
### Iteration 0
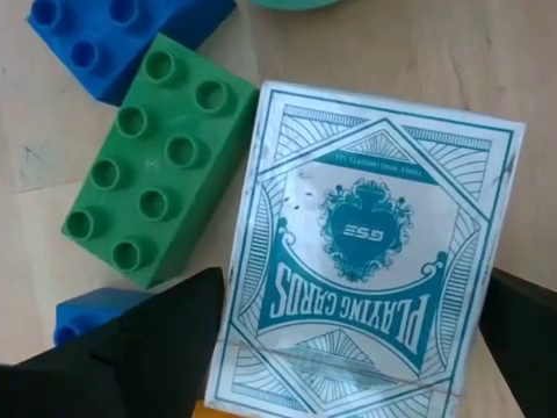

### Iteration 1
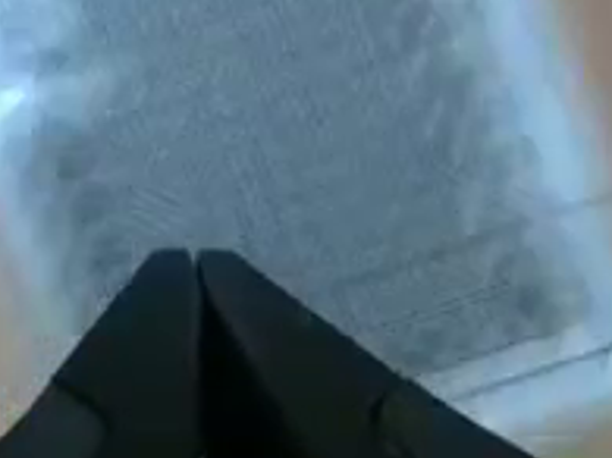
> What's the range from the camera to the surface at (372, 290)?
140 millimeters
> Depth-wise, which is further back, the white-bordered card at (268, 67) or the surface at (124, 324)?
the white-bordered card at (268, 67)
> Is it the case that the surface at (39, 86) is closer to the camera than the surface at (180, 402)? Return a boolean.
false
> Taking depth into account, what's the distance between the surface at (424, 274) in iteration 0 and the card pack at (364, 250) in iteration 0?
15 millimeters
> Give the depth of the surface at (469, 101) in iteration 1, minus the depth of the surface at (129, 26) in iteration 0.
34 millimeters
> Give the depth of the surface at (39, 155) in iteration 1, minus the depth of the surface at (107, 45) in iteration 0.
27 millimeters
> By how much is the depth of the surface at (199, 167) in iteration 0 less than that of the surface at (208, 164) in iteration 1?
34 millimeters
